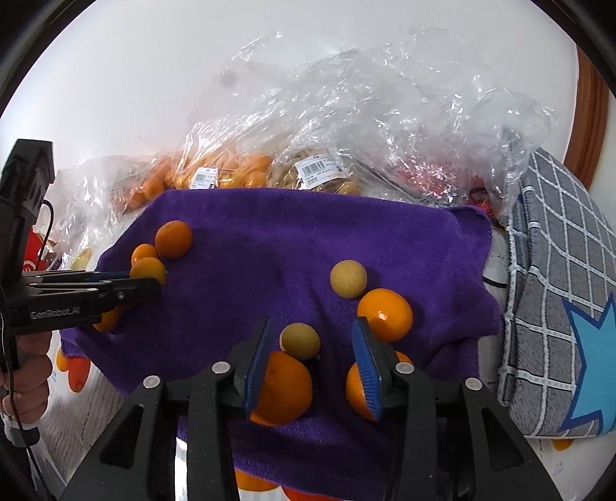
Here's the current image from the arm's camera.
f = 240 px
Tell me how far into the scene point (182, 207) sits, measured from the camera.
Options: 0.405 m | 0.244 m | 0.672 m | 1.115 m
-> 0.244 m
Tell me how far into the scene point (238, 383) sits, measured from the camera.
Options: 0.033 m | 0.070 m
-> 0.070 m
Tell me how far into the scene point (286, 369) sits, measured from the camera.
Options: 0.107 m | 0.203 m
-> 0.107 m
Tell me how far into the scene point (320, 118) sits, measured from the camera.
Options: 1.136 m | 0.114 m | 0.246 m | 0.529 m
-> 0.246 m
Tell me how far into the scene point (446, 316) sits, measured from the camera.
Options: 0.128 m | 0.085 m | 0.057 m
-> 0.128 m
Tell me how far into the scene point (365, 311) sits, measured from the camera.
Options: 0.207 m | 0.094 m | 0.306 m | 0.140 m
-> 0.140 m
